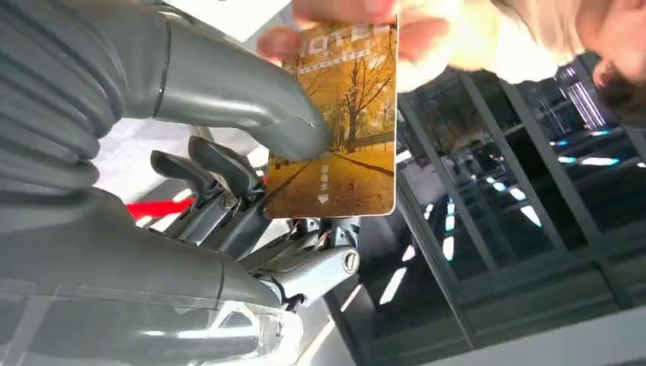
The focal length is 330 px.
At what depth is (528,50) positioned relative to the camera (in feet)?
2.094

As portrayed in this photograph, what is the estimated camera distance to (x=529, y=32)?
62.5cm
